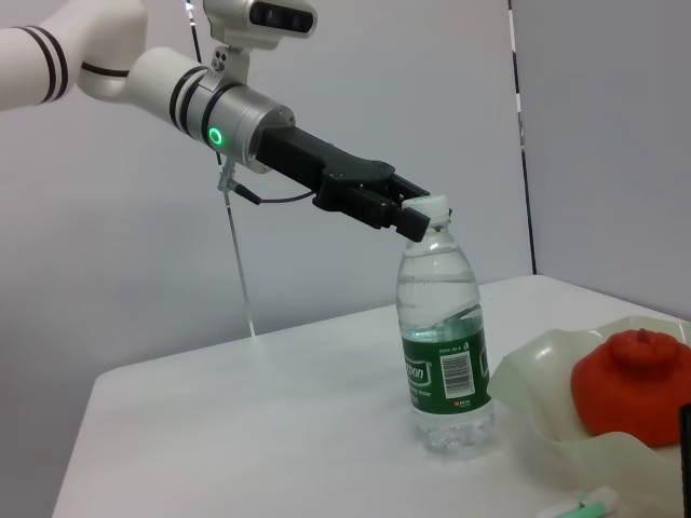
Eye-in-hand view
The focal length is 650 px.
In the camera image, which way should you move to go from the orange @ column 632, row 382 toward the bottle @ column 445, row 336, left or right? left
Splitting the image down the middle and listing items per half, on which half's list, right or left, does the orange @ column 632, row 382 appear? right
